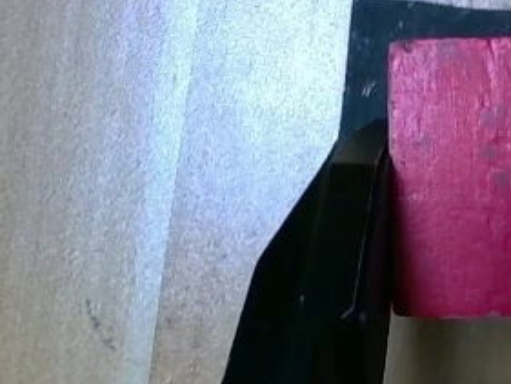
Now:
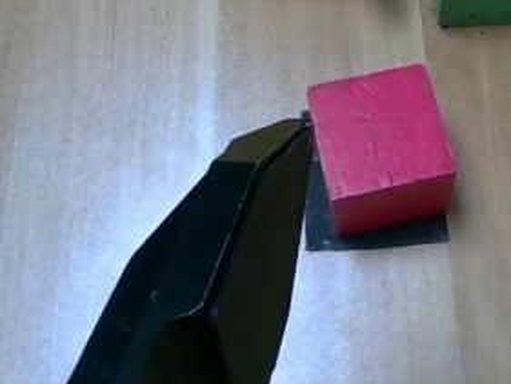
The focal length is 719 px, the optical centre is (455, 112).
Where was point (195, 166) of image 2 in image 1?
[158, 71]
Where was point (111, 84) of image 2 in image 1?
out of view
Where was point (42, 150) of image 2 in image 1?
out of view
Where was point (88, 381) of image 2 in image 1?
on the gripper
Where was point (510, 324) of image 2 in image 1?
out of view
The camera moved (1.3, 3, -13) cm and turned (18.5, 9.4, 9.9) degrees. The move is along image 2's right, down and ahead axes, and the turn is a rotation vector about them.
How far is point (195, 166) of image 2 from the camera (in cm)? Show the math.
Match in image 1: (158, 71)
Lens distortion: small
Without the rotation = (158, 71) rotated by (-18.5, -9.4, -9.9) degrees = (7, 386)
Parallax in y = 386 - 166 = 220 px
Pixels from centre = 386 - 112 = 274 px
Depth = (focal length · move down - pixels from centre · move ahead) / parallax = (719 · 3 - 274 · (-13)) / 220 = (2157 - (-3562)) / 220 = 5719 / 220 = 26.0 cm
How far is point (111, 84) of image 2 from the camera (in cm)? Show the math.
Match in image 1: out of view, so can't triangulate
Estimated depth ≈ 27.2 cm
